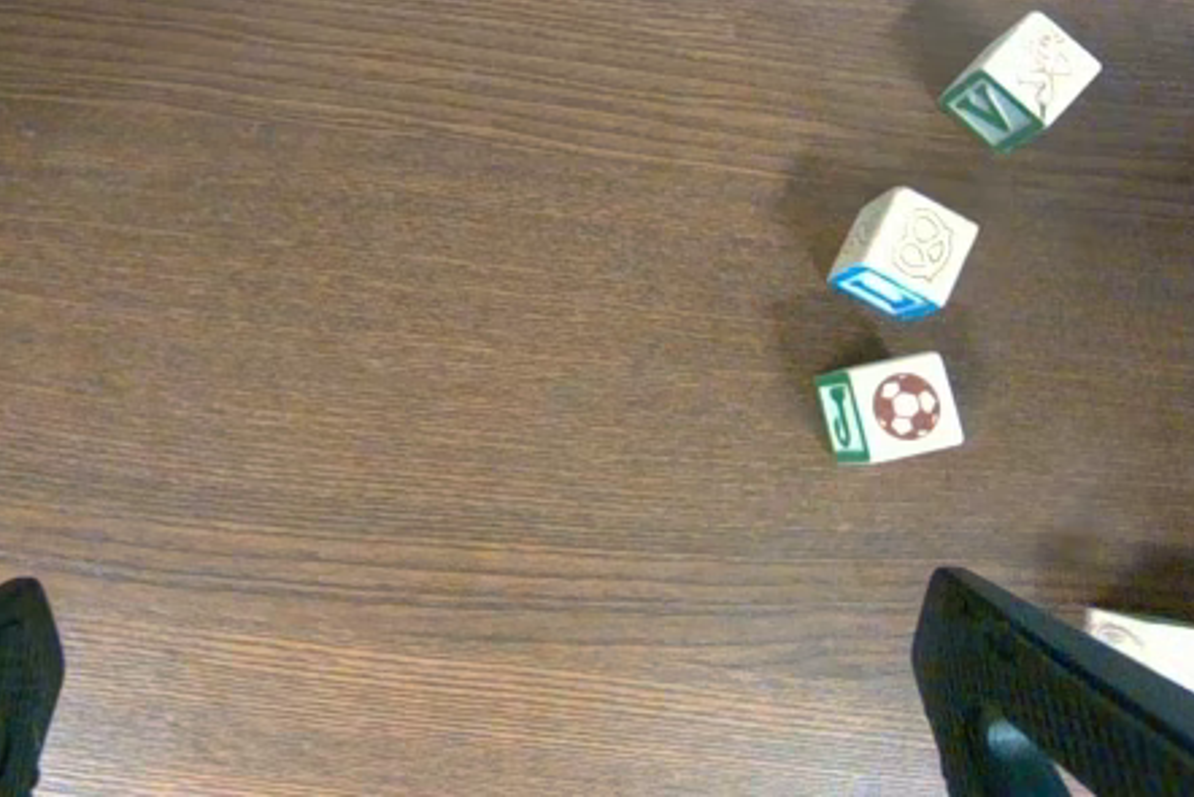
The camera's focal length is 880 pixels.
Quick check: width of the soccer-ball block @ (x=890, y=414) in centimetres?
3.8
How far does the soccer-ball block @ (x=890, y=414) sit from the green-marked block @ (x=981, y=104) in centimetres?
12.0
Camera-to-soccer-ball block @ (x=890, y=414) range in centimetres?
27.3
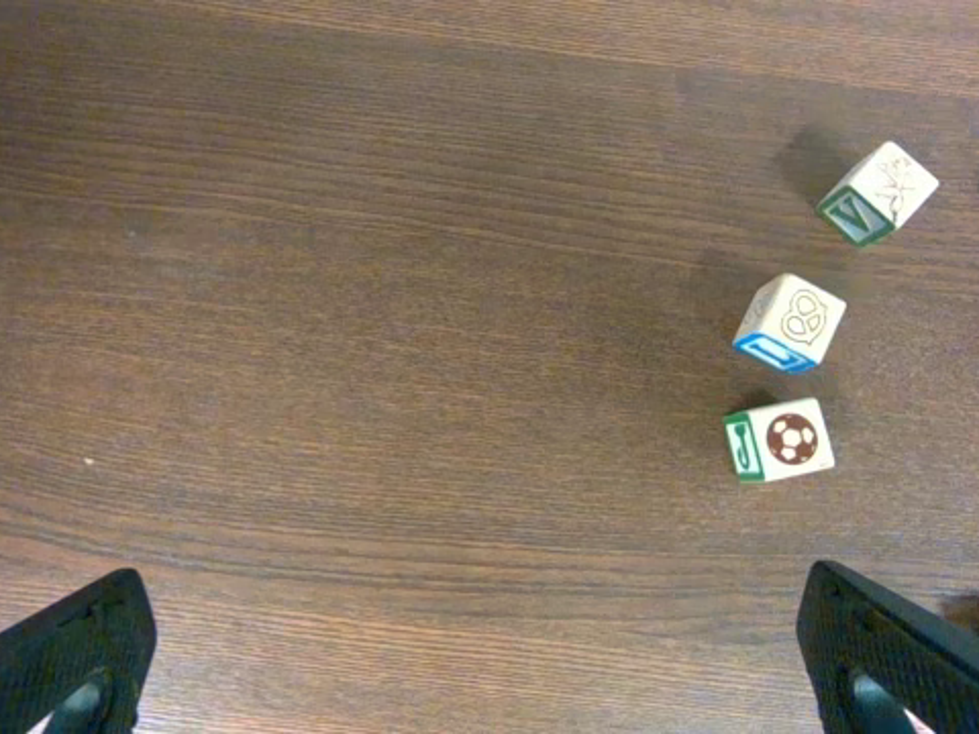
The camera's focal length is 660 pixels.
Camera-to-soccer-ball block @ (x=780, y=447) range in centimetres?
27.3
